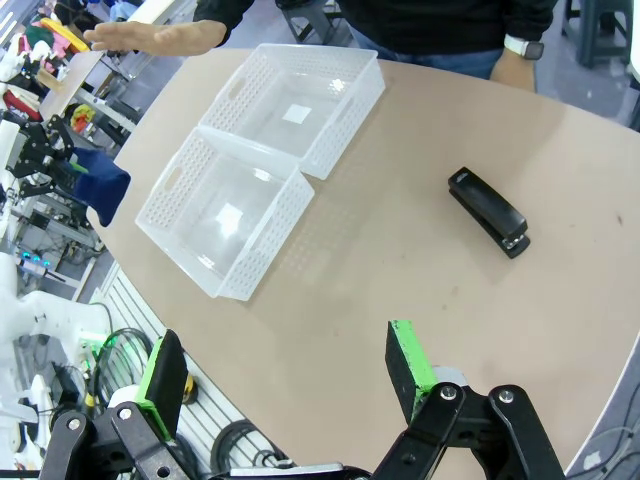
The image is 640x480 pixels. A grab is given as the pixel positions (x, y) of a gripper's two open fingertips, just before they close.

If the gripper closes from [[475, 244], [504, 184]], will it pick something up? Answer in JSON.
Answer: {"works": true}

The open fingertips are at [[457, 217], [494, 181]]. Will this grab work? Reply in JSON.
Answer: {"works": true}

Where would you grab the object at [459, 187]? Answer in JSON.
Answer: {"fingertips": [[466, 233], [509, 189]]}

